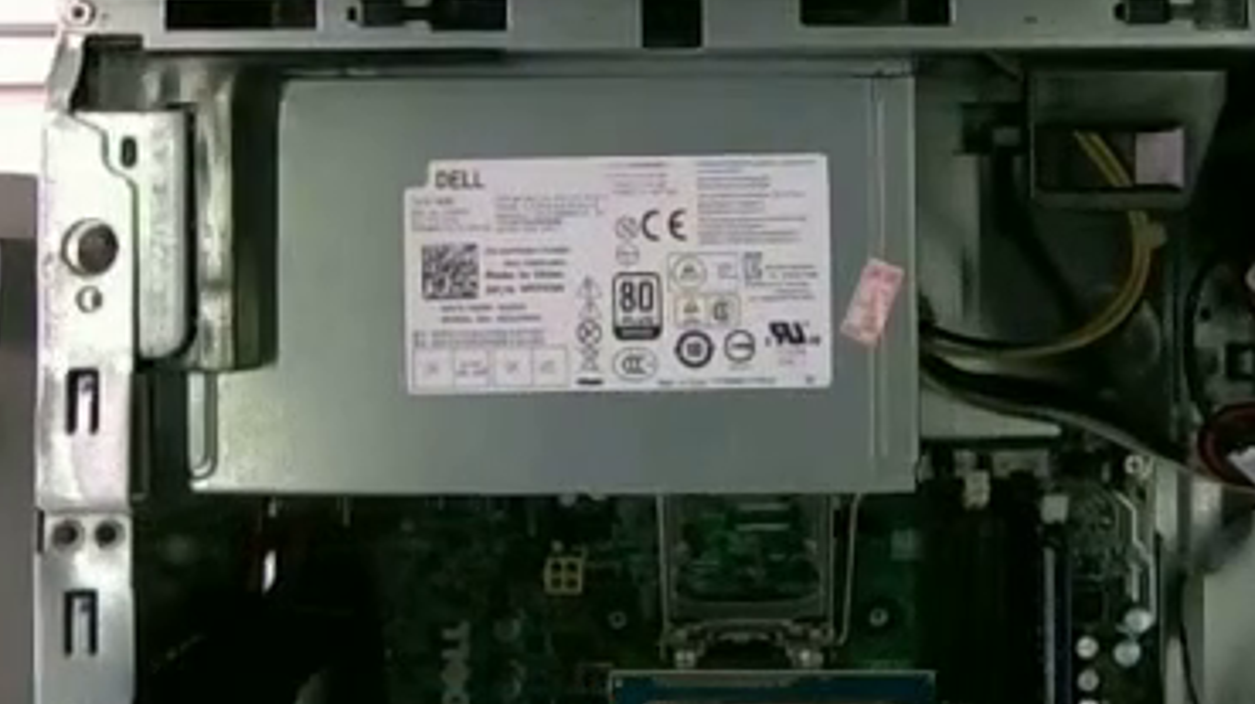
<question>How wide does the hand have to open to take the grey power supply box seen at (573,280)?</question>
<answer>7.7 centimeters</answer>
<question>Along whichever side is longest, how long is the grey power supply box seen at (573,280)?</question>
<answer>11.6 centimeters</answer>
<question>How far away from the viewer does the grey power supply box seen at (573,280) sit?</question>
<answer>24.7 centimeters</answer>
